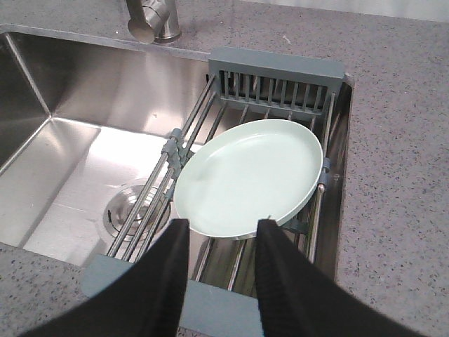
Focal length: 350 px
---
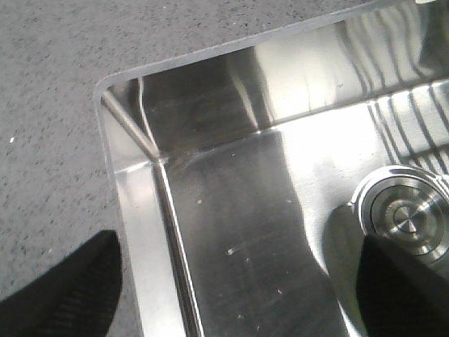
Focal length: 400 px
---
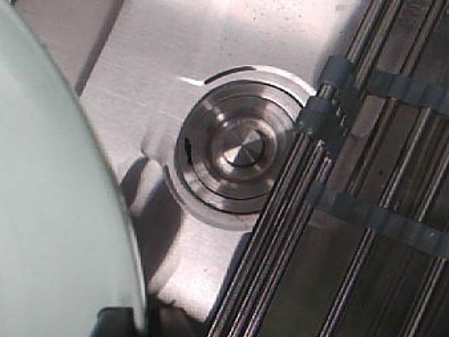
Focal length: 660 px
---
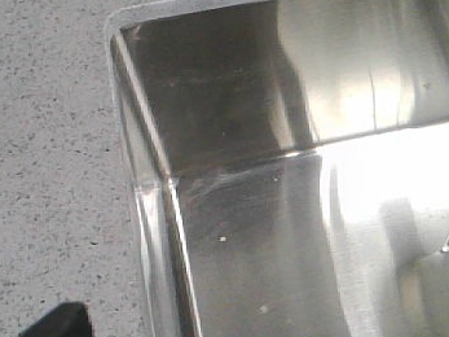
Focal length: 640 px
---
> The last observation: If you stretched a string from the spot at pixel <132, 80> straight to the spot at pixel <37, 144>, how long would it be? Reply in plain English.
Estimated: 12.1 cm.
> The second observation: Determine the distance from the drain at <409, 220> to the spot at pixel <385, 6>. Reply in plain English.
Roughly 26.1 cm.
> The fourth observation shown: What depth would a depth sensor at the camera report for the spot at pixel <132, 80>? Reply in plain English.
48.1 cm from the camera.
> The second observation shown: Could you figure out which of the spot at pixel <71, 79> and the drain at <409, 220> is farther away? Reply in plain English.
I think the drain at <409, 220>.
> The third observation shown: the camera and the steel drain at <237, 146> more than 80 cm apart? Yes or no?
no
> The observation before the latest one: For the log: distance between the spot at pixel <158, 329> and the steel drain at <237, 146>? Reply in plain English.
About 41.9 cm apart.
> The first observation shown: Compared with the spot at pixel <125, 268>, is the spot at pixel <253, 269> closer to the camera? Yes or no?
no
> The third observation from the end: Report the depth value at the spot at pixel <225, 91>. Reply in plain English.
I'd say 41.1 cm.
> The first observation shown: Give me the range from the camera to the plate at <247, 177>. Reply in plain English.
Estimated at 40.8 cm.
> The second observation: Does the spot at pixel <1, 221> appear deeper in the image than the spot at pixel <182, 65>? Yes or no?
no
